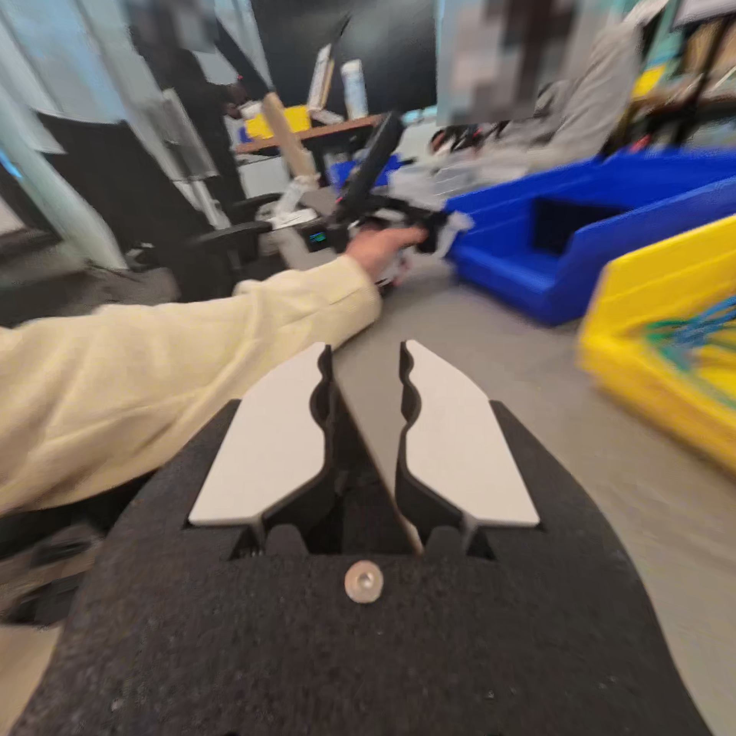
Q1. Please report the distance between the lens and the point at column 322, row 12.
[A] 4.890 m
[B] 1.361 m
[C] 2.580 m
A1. [C] 2.580 m

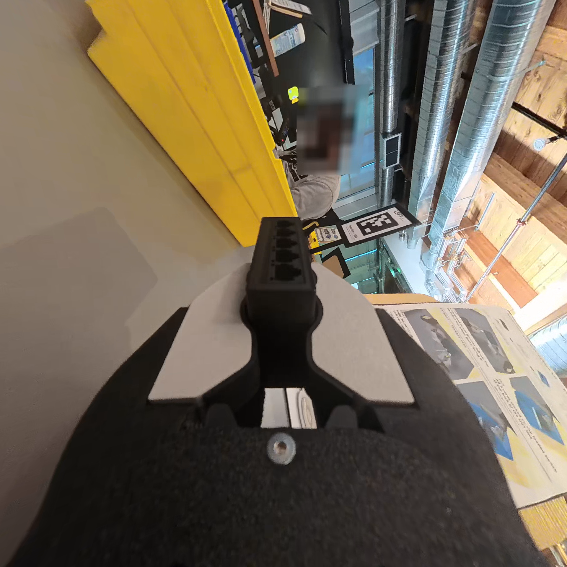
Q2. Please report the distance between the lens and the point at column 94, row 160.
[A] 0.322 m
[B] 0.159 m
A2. [B] 0.159 m

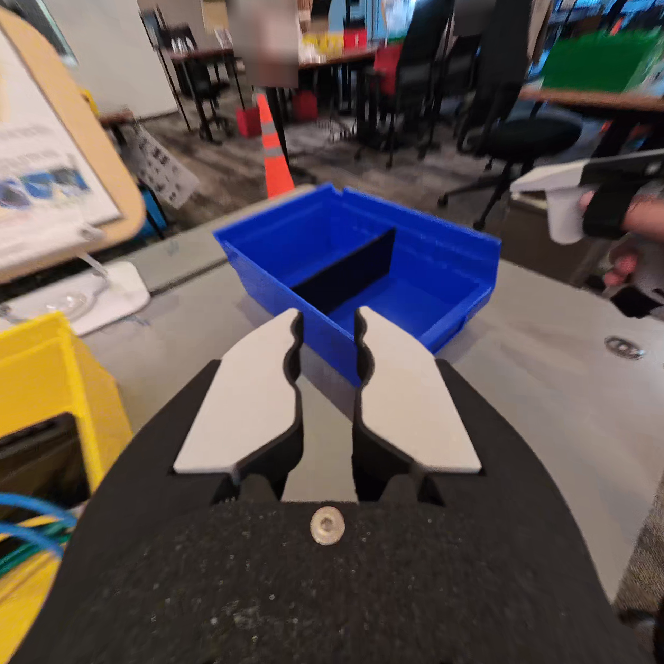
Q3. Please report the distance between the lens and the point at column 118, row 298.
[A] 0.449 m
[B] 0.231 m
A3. [A] 0.449 m

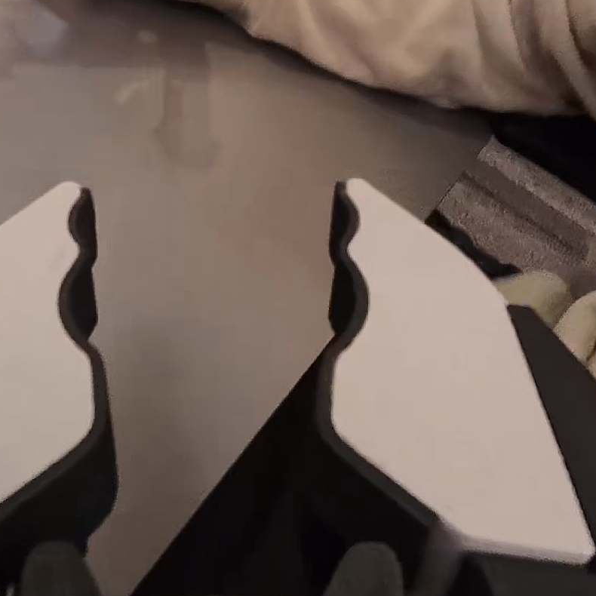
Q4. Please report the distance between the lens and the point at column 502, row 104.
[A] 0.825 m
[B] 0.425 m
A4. [B] 0.425 m

